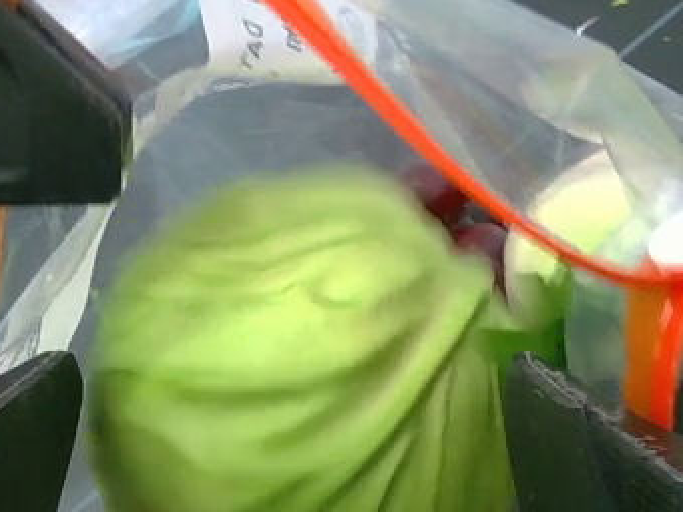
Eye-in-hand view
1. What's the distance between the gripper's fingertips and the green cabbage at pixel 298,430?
about 2.0 cm
